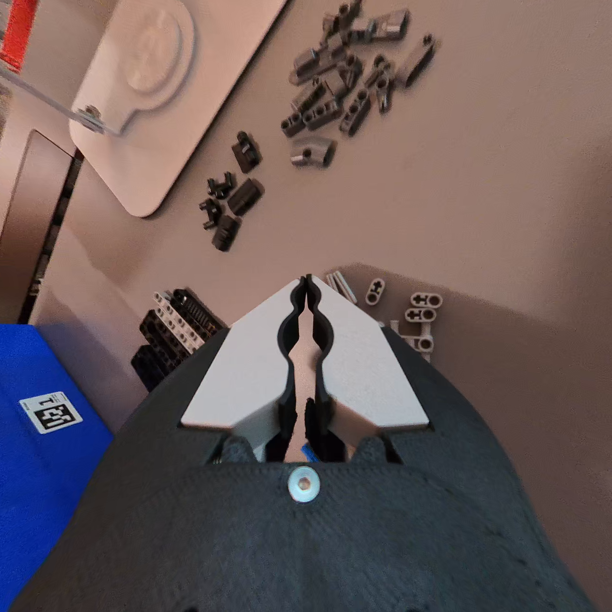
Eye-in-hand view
pixel (433,423) camera depth: 64 mm.
which farther pixel (201,105) vs pixel (195,573): Pixel (201,105).
pixel (399,419) vs pixel (344,292) closest: Pixel (399,419).
foreground pick, pixel (444,352) vs pixel (179,258): Pixel (444,352).
pixel (195,573) ↔ pixel (433,423) distance: 56 mm.
estimated 3D distance, pixel (201,105) to pixel (399,419): 249 mm.
